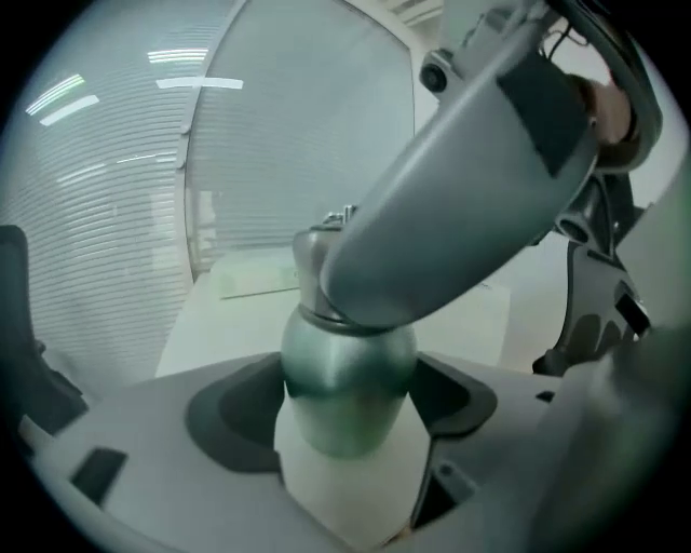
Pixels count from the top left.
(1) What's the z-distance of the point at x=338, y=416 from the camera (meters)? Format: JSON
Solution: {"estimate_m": 0.062}
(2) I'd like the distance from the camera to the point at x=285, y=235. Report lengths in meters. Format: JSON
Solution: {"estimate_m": 0.555}
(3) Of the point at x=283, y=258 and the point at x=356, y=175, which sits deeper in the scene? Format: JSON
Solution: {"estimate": "point at x=356, y=175"}
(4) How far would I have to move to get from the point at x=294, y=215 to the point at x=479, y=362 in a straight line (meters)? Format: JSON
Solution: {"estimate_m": 0.623}
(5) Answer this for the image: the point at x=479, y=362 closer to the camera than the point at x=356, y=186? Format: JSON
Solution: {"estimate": true}
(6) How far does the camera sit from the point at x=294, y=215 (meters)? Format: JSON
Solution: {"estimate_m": 0.550}
